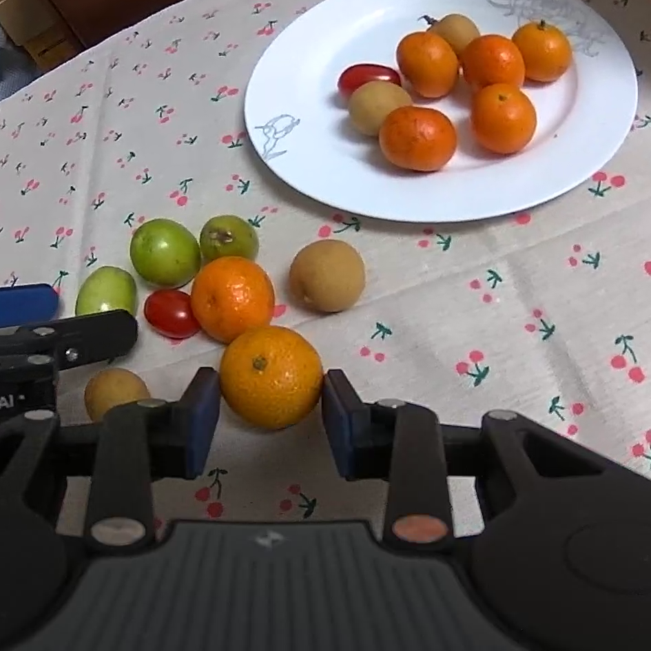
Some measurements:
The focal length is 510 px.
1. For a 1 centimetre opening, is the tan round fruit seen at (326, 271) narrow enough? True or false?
False.
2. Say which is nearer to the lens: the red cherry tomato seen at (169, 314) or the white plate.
The red cherry tomato.
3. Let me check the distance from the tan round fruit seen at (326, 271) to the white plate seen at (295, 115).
10.5 centimetres.
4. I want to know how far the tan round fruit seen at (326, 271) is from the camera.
18.2 centimetres.
